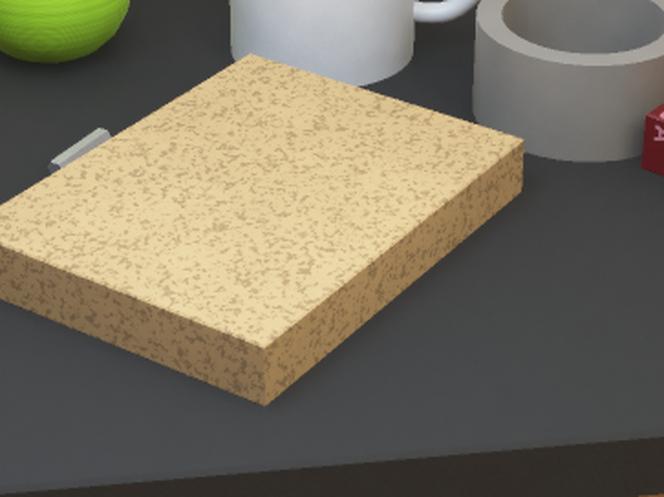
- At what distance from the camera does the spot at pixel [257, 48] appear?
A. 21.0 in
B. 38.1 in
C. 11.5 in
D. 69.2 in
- B
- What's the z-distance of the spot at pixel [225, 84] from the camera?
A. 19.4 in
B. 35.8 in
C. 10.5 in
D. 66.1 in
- B
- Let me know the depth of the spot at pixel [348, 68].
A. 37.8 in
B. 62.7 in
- A
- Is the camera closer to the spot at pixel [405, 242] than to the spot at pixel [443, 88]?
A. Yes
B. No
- A
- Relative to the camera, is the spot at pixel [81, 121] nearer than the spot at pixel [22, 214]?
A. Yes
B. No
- B
